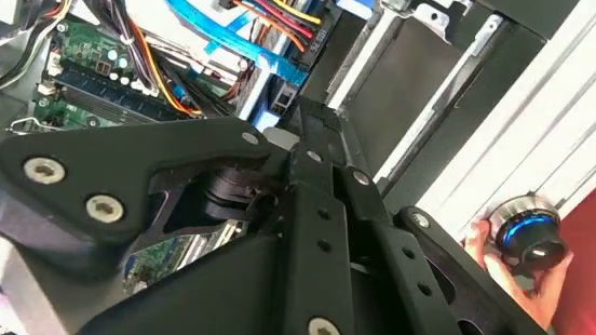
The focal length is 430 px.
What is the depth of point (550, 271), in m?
0.470
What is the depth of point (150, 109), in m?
0.357
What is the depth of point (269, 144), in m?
0.122
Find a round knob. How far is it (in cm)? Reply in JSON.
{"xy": [529, 233], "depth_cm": 43.7}
